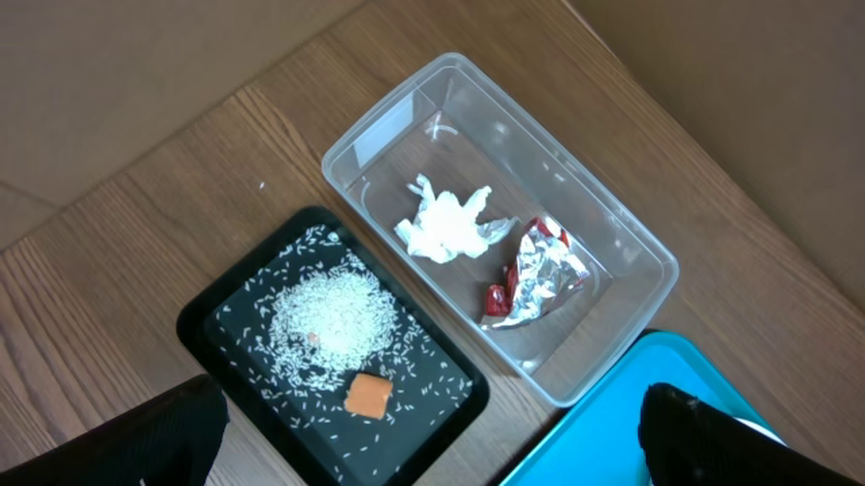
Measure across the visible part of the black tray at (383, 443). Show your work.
Real span ≈ 19.8 cm
Edge pixels: (259, 429), (408, 296)
Apparent span = √((408 − 259)² + (429 − 296)²) = 200 px
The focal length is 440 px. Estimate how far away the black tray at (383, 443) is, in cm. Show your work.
Depth = focal length × real span / apparent span = 440 × 19.8 / 200 = 43.6 cm
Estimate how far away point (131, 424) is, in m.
0.069
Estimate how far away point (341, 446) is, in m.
0.441
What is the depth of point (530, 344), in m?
0.483
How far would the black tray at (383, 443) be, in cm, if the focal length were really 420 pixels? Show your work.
Depth = focal length × real span / apparent span = 420 × 19.8 / 200 = 41.6 cm
